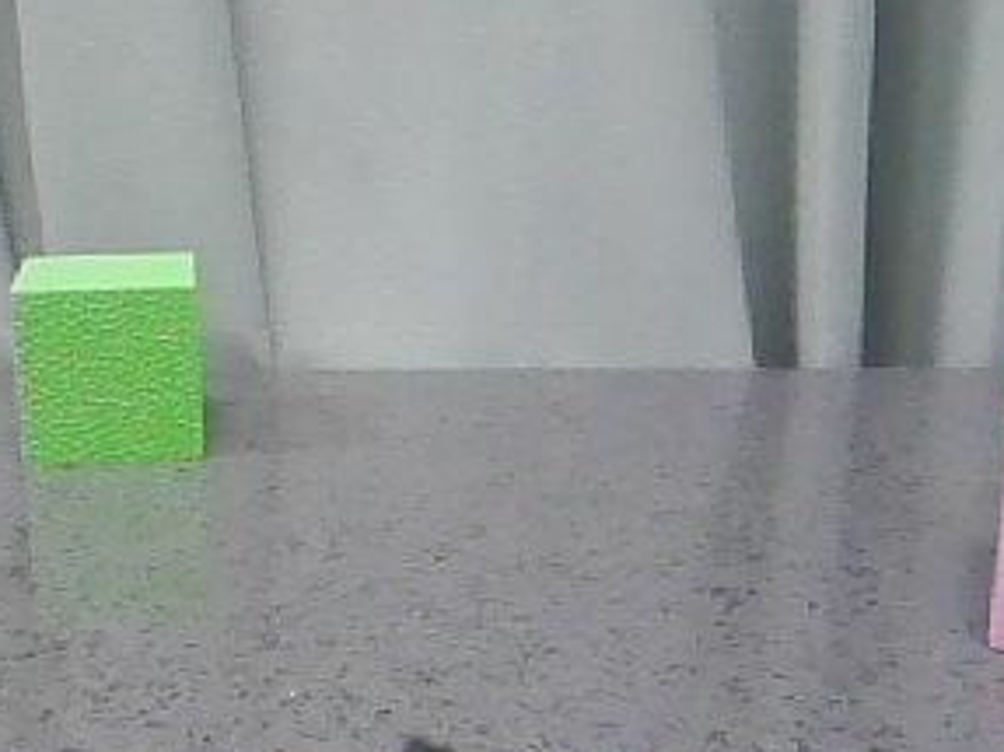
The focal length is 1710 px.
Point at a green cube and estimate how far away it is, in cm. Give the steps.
Pixel: (106, 320)
Edges: (19, 361), (201, 355)
Apparent size = sqrt((201 - 19)**2 + (361 - 355)**2) = 182 px
Physical size ~ 6.0 cm
Distance from the camera = focal length * physical size / apparent size = 1710 * 6.0 / 182 = 56.4 cm
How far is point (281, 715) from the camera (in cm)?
39.3
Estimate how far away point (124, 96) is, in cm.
66.1
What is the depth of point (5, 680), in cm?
41.5
